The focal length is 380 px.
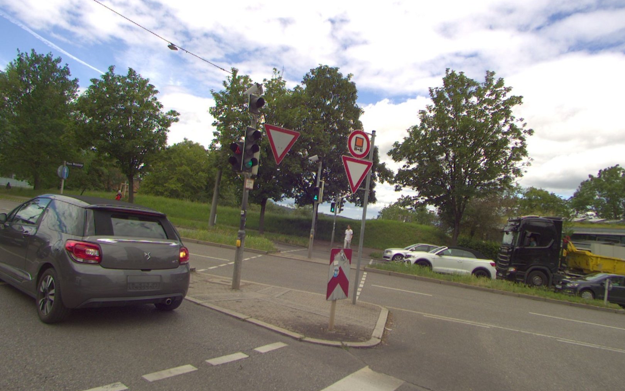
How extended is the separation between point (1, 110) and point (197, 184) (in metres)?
36.7

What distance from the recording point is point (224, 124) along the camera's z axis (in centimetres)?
2602

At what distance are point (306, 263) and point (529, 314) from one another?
787 cm

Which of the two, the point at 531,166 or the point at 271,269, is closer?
the point at 271,269

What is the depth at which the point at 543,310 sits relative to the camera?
40.5 ft

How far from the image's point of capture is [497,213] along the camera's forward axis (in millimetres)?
29795

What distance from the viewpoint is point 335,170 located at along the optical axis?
28.1 m

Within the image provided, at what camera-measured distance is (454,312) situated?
31.8ft

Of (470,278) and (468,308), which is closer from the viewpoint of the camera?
(468,308)

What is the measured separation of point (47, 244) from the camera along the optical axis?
4574 millimetres

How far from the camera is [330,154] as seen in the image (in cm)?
2792

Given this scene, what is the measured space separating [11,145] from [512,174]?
38.4 metres

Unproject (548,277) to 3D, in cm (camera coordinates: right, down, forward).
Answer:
(1237, 412, 1936)

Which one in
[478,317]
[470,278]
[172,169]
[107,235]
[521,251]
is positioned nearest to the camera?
[107,235]

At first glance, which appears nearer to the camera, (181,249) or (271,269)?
(181,249)

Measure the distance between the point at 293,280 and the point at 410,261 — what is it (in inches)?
334

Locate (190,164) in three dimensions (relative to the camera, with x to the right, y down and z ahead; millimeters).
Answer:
(-25071, -6044, 79263)

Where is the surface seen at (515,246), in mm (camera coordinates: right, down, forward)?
(10608, 2584, 19482)

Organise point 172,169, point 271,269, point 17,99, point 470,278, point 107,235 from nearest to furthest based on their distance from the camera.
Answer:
point 107,235 → point 271,269 → point 470,278 → point 17,99 → point 172,169

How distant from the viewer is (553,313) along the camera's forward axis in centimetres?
1208

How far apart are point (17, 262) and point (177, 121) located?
25554 mm

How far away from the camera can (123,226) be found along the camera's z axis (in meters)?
4.47

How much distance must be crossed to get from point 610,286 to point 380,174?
19212 mm
